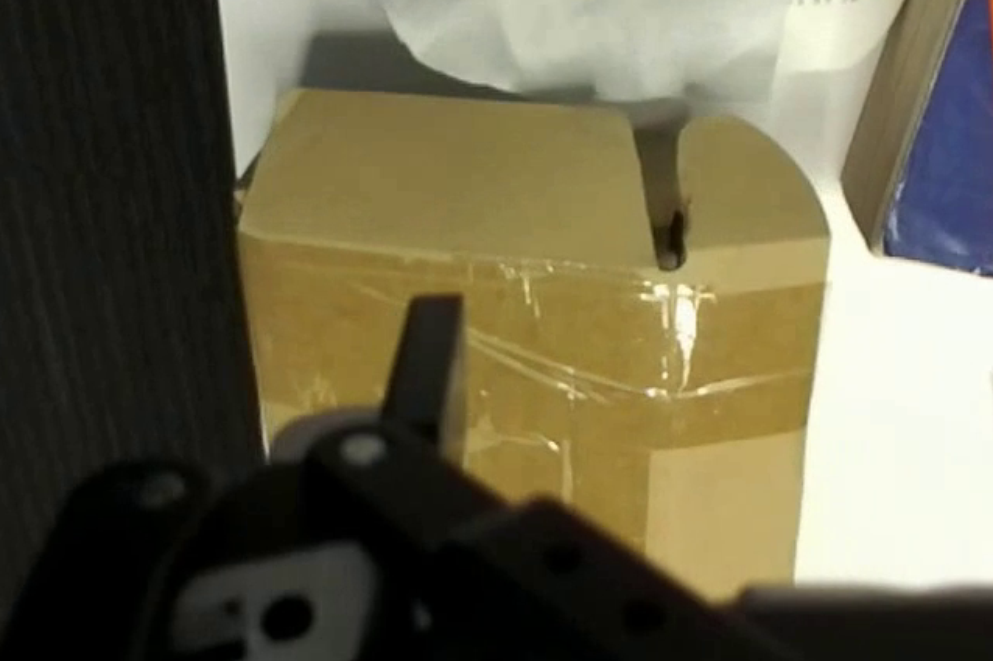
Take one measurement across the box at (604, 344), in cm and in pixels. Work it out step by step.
Physical size ≈ 15.6 cm
Edges: (244, 305), (812, 367)
Size in pixels = √((812 - 244)² + (367 - 305)²) = 571 px
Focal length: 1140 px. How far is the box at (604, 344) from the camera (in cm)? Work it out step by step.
Depth = focal length × physical size / size in pixels = 1140 × 15.6 / 571 = 31.1 cm
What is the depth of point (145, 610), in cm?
9.1
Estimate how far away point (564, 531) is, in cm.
9.5
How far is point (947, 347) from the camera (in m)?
0.366
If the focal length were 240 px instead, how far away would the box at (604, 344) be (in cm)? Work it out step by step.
Depth = focal length × physical size / size in pixels = 240 × 15.6 / 571 = 6.6 cm
